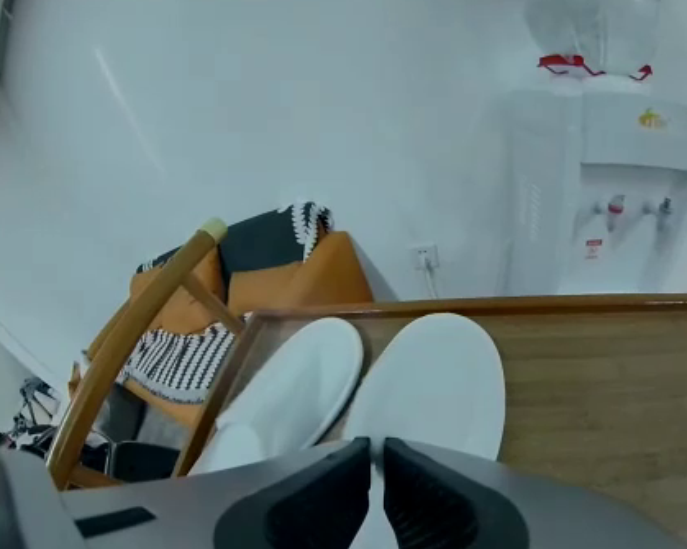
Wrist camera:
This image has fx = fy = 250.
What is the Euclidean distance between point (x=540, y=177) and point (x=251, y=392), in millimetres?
563 millimetres.
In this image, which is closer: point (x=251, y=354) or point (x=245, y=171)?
Point (x=251, y=354).
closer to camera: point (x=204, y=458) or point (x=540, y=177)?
Point (x=204, y=458).
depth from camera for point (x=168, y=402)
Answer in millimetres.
754 millimetres.
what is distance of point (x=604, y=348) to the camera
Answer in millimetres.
132 millimetres.
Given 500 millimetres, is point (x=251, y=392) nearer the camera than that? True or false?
True.
